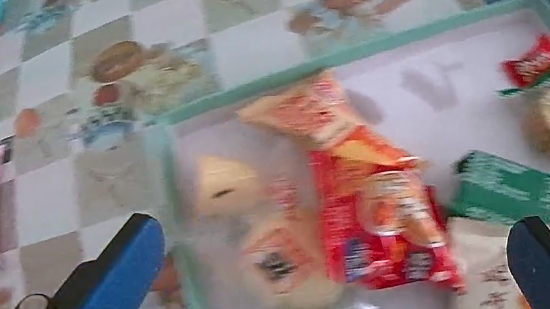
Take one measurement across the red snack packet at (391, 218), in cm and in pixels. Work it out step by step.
Physical size ≈ 5.5 cm
Opposite edges: (320, 230), (436, 212)
Size in the image = √((436 - 320)² + (230 - 212)²) = 117 px
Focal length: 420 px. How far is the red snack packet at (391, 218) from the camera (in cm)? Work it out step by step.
Distance = focal length × physical size / size in the image = 420 × 5.5 / 117 = 19.7 cm
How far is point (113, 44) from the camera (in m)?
0.33
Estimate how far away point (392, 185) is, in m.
0.19
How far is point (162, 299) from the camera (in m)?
0.22
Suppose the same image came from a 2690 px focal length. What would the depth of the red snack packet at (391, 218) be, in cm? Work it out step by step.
Distance = focal length × physical size / size in the image = 2690 × 5.5 / 117 = 126.5 cm
